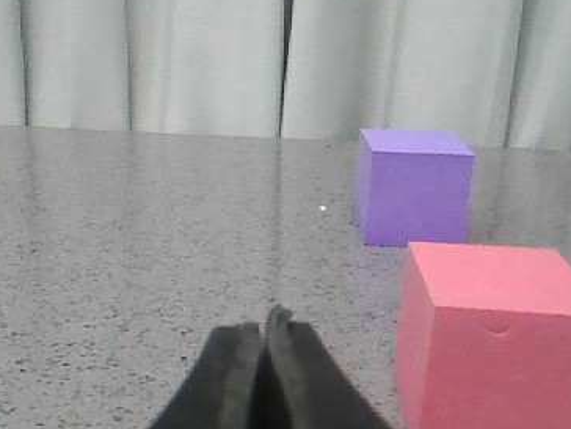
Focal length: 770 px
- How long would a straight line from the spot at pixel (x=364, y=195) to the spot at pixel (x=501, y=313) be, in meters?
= 0.220
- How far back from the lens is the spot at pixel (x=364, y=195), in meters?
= 0.477
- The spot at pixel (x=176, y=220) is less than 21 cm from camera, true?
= no
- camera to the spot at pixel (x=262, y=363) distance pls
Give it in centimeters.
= 10.4
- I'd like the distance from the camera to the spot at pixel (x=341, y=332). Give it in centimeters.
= 37.0
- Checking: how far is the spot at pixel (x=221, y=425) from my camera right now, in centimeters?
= 8.5
